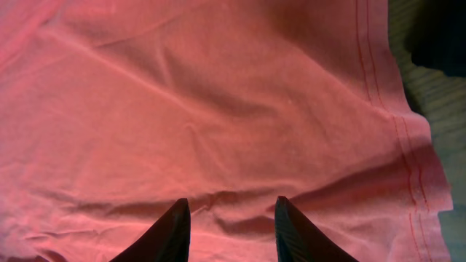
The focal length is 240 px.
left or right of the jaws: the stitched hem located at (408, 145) Right
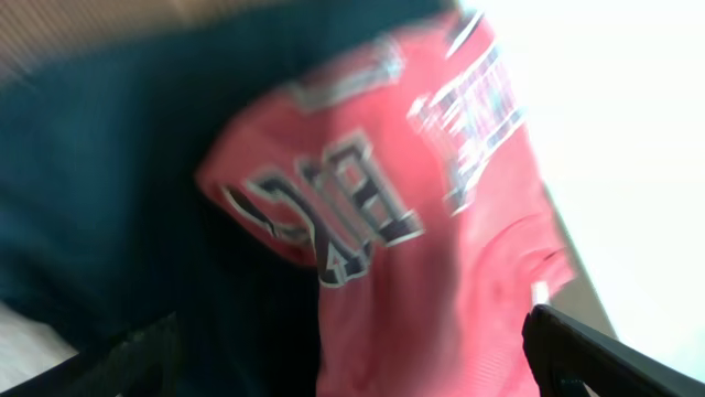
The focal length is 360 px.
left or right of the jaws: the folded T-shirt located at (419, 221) Right
